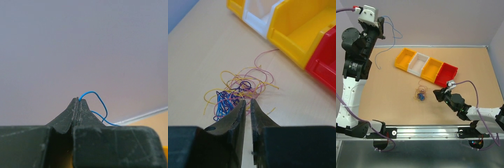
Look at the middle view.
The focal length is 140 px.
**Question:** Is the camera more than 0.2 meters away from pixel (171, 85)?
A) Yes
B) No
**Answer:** A)

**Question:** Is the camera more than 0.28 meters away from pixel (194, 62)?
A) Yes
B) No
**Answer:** A)

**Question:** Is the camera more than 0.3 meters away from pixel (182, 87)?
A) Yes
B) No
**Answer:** A)

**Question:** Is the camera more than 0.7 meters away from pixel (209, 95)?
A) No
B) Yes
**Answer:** A)

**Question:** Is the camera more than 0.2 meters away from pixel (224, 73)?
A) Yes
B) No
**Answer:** A)

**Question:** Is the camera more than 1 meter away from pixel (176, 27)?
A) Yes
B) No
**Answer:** B)

